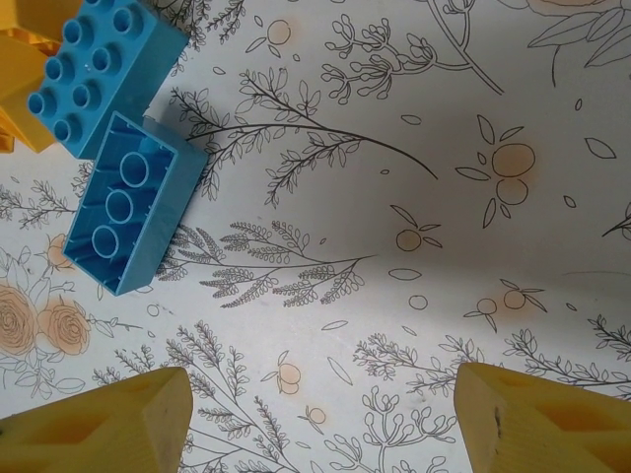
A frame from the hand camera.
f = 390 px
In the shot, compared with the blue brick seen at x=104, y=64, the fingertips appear lower.
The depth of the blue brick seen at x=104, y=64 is 14.3 cm.
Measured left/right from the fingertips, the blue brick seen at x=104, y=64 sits 8.1 cm to the left.
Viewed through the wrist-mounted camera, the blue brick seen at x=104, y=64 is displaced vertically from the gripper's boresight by 7.0 cm up.
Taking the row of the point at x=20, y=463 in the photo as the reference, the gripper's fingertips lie above it.
